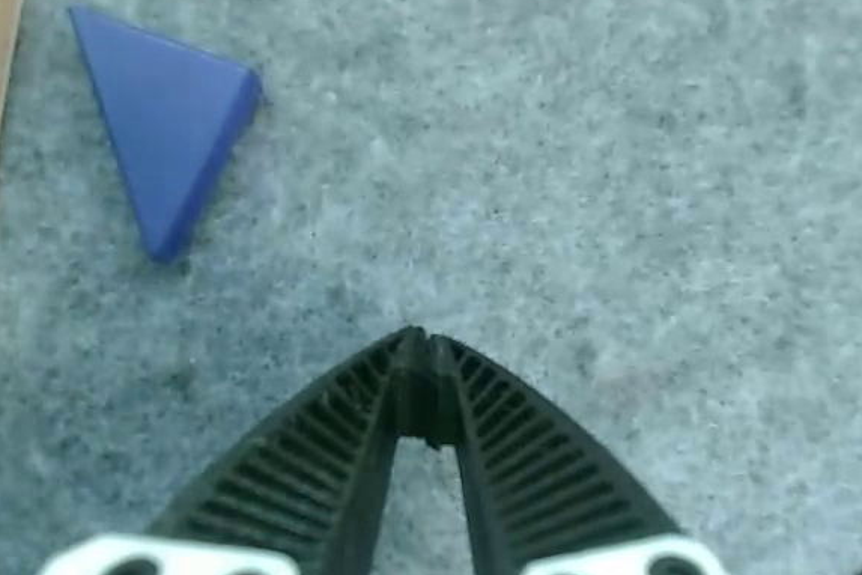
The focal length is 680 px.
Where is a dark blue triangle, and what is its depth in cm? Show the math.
Position in the image: (161, 122)
Edge pixels: (110, 137), (261, 88)
Size in pixels = sqrt((261 - 110)**2 + (137 - 88)**2) = 159 px
True size ~ 3.4 cm
Depth = focal length * true size / size in pixels = 680 * 3.4 / 159 = 14.5 cm
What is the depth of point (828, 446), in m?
0.137
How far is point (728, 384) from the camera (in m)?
0.141
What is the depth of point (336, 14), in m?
0.163
